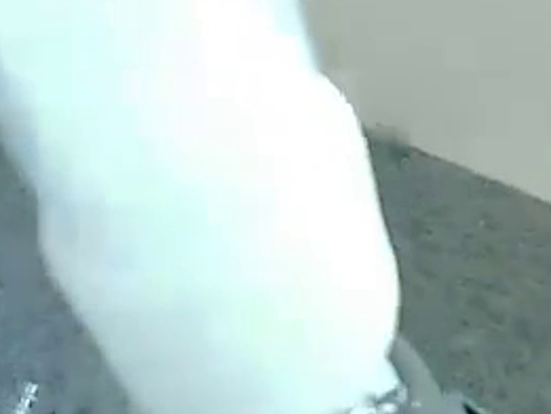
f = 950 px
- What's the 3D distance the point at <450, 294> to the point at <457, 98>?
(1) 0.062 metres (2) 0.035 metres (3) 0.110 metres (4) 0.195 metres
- (3) 0.110 metres
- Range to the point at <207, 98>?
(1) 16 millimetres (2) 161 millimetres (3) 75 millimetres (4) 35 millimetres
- (3) 75 millimetres
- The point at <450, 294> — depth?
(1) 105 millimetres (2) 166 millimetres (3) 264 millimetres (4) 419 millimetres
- (4) 419 millimetres
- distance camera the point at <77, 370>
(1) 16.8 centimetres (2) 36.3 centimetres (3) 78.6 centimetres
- (2) 36.3 centimetres
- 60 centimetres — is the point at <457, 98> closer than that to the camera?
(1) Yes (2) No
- (1) Yes
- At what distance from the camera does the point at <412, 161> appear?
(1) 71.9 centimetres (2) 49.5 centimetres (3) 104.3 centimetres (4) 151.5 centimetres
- (2) 49.5 centimetres
